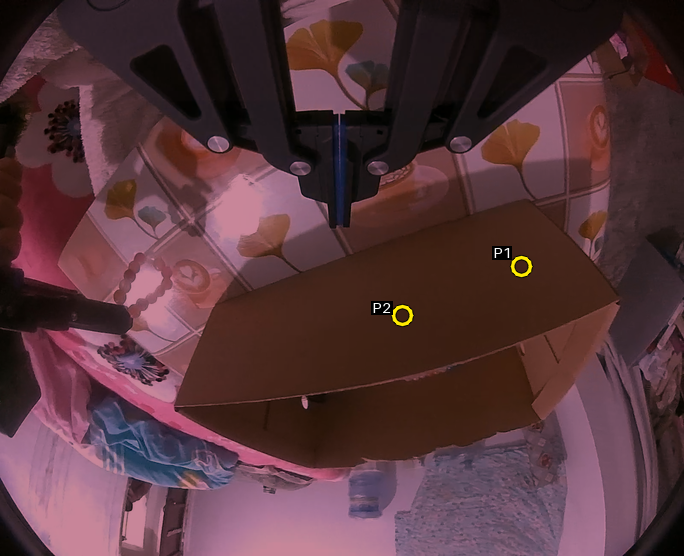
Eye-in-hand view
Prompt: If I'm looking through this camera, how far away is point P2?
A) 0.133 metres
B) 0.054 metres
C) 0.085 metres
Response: A)

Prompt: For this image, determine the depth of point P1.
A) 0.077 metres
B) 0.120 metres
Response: B)

